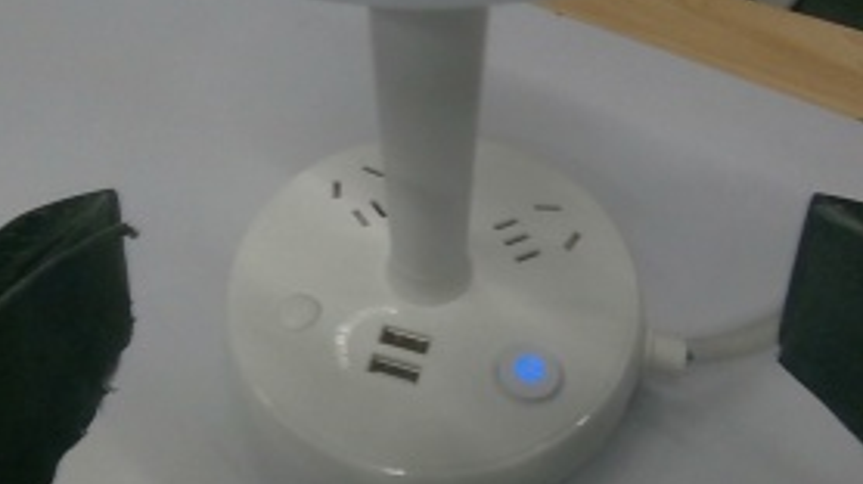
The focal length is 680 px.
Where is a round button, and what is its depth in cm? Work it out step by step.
Location: (529, 370)
Opposite edges: (498, 373), (560, 373)
Size in the image = 560 − 498 = 62 px
Physical size ≈ 1.5 cm
Depth = focal length × physical size / size in the image = 680 × 1.5 / 62 = 16.5 cm
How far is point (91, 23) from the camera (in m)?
0.339
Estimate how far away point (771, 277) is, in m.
0.218
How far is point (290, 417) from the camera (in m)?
0.164
